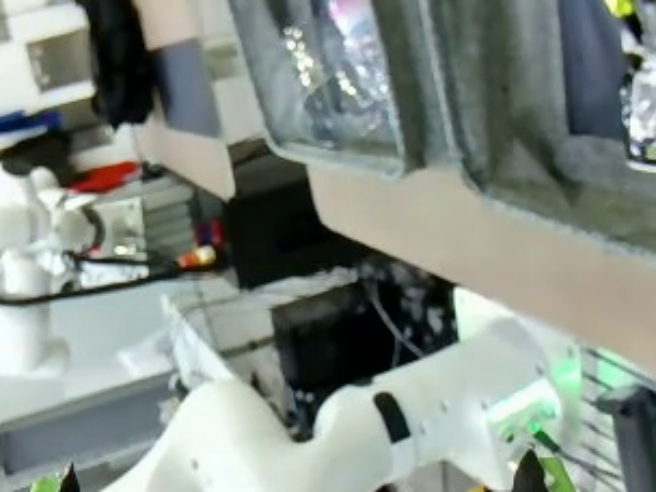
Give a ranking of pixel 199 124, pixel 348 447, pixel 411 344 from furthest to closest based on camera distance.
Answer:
pixel 411 344 → pixel 199 124 → pixel 348 447

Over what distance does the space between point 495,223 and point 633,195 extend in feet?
0.60

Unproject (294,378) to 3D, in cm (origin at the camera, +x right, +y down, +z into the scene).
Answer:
(-12.2, 49.7, 295.3)

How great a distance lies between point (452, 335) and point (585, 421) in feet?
6.25

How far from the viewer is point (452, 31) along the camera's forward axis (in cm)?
48.8

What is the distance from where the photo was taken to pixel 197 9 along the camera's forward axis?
1691 millimetres

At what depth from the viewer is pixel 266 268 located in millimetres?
1949

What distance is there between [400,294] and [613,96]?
2504mm

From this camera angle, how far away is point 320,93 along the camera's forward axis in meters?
0.82

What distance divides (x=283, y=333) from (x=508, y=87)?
7.923 feet

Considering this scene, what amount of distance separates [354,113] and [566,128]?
0.31 meters

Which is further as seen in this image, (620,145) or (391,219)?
(391,219)

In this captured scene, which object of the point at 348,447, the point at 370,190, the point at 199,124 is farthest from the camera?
the point at 199,124

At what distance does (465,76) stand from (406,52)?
92mm

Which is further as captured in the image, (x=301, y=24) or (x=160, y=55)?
(x=160, y=55)

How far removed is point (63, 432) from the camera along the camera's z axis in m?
4.48

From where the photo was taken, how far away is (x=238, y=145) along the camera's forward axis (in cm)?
186.3

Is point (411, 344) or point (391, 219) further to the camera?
point (411, 344)

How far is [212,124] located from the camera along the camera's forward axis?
1837mm

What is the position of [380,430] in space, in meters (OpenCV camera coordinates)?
(0.056, 0.187, 0.796)

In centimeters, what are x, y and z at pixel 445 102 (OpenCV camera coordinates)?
(7.6, -9.1, 49.7)

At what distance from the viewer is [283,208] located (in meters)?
1.93

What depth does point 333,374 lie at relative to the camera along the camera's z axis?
300.3 centimetres
